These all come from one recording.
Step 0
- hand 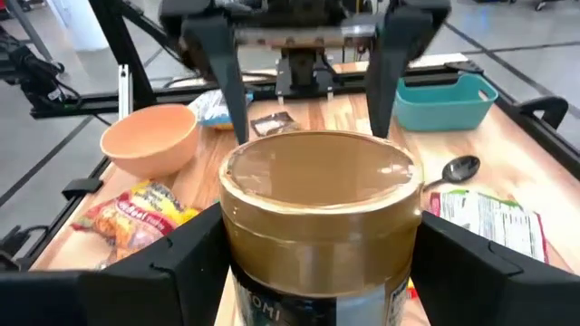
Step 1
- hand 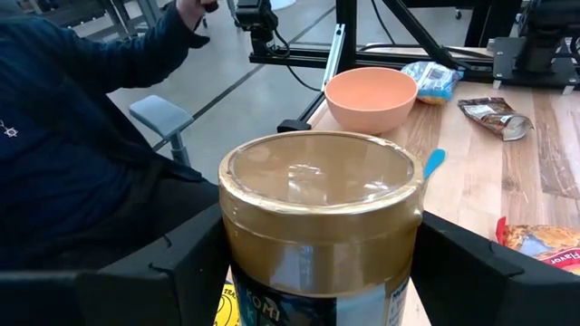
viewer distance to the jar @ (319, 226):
6 cm
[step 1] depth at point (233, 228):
8 cm
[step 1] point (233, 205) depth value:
7 cm
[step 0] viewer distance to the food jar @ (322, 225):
6 cm
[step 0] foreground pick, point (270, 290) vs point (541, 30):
point (270, 290)
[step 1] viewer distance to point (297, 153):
10 cm
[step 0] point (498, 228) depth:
30 cm
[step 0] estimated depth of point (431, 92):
55 cm
